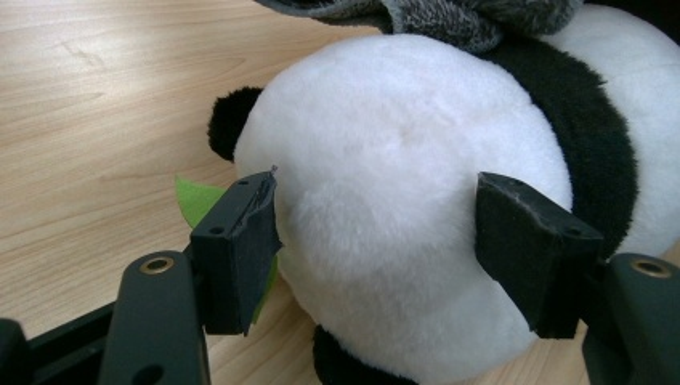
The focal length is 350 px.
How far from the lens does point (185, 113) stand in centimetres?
21.1

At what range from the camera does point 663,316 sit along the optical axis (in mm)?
51

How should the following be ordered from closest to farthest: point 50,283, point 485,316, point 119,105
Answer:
1. point 485,316
2. point 50,283
3. point 119,105

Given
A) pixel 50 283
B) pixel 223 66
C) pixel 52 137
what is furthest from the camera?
pixel 223 66

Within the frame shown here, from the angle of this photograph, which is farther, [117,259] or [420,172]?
[117,259]

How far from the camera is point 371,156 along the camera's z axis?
0.374 feet

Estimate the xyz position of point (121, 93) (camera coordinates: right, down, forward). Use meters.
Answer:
(-0.129, -0.058, 0.204)

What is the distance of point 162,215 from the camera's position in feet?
0.56

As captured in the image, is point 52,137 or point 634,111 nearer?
point 634,111

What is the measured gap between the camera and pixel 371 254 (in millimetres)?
110

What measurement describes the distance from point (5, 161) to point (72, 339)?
0.493 feet

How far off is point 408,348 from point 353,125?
7.7 centimetres

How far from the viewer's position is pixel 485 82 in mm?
126

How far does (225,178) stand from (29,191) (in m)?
0.09

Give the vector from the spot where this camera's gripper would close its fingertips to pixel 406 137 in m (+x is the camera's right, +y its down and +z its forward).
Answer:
(0.012, -0.026, 0.002)

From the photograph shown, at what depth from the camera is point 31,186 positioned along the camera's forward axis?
0.517 feet

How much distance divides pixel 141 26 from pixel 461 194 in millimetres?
257

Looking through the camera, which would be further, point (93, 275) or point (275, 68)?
point (275, 68)

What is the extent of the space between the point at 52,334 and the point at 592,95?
0.565ft

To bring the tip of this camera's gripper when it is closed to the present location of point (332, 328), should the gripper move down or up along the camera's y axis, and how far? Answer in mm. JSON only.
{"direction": "down", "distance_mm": 41}

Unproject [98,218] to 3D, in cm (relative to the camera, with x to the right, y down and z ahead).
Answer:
(-11.1, 1.2, 15.9)

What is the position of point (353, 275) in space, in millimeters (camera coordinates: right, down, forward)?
(4, 26, 112)

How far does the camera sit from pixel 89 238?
0.502ft

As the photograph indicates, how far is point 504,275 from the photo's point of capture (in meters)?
0.08

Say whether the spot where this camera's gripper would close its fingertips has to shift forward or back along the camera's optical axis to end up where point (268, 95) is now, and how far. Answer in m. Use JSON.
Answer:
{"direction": "forward", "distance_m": 0.021}

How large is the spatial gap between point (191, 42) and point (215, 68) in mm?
30

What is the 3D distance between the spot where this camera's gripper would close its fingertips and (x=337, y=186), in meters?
0.01
